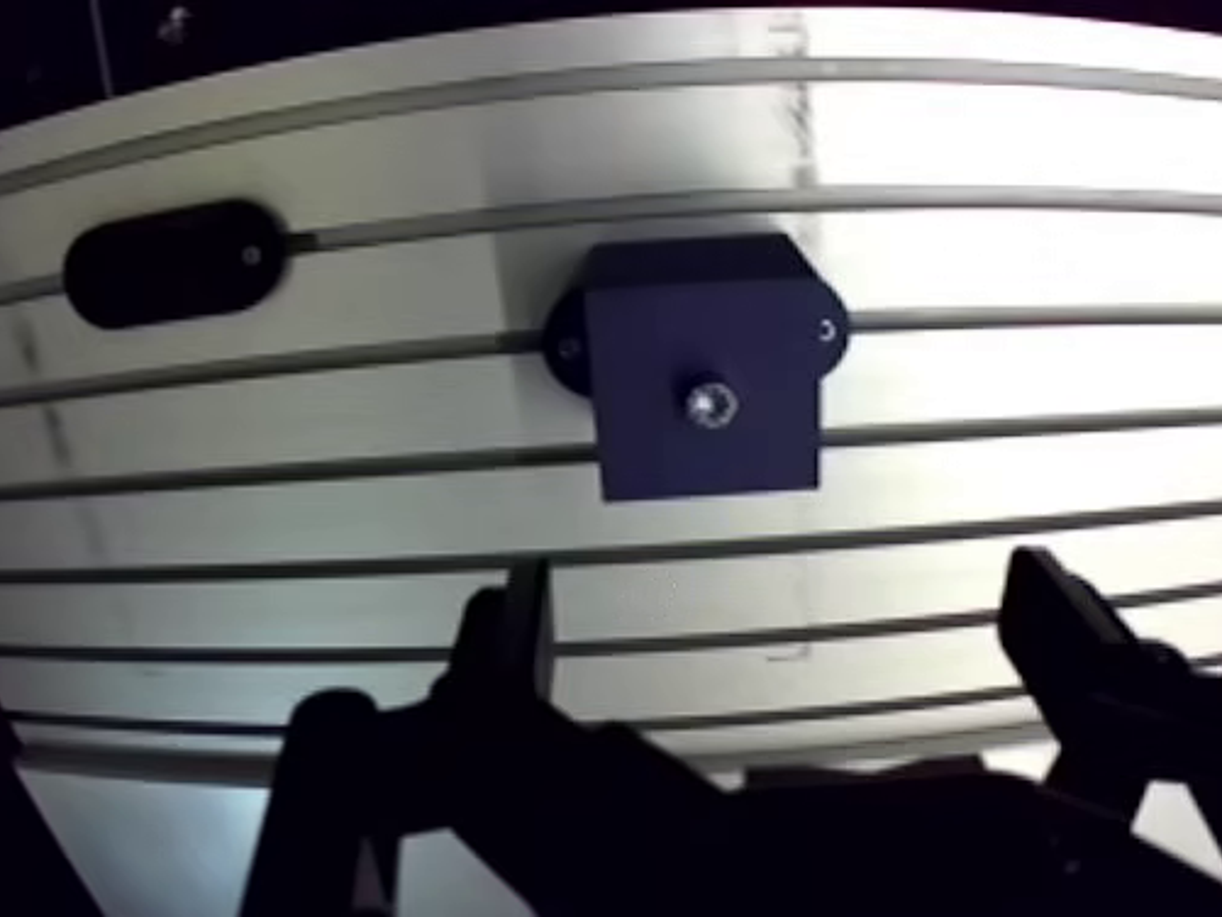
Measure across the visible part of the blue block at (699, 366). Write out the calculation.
Actual size ≈ 11.2 cm
Edge pixels: (554, 376), (843, 357)
Apparent size = √((843 - 554)² + (376 - 357)²) = 290 px
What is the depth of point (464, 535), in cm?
40.6
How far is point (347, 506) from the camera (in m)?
0.401
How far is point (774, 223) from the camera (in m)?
0.344
